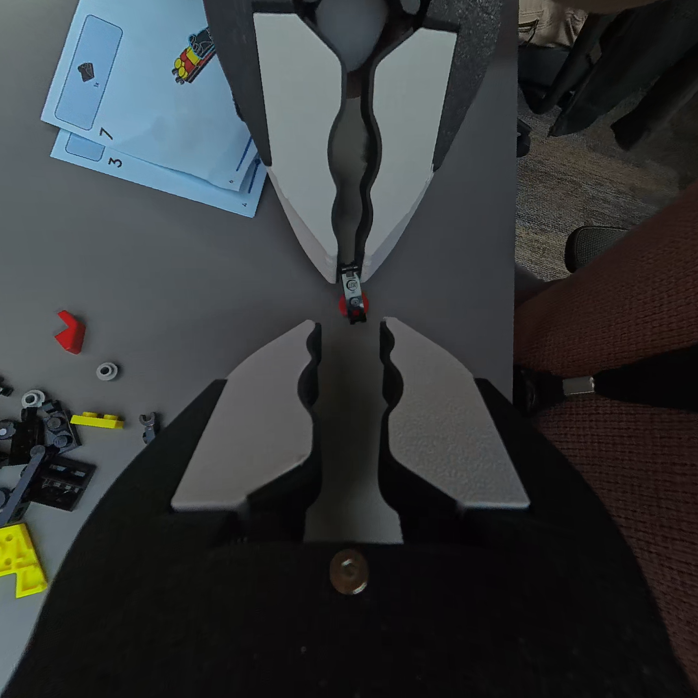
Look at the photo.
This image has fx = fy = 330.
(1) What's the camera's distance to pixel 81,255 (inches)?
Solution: It's 6.2 in away.
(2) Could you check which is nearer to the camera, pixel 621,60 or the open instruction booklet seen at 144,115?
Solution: Should be the open instruction booklet seen at 144,115.
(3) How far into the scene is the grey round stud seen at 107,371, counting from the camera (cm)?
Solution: 14.5 cm, roughly.
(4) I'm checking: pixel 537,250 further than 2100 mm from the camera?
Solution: no
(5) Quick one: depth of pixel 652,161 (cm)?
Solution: Approximately 140.4 cm.
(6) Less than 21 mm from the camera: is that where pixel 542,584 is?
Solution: no
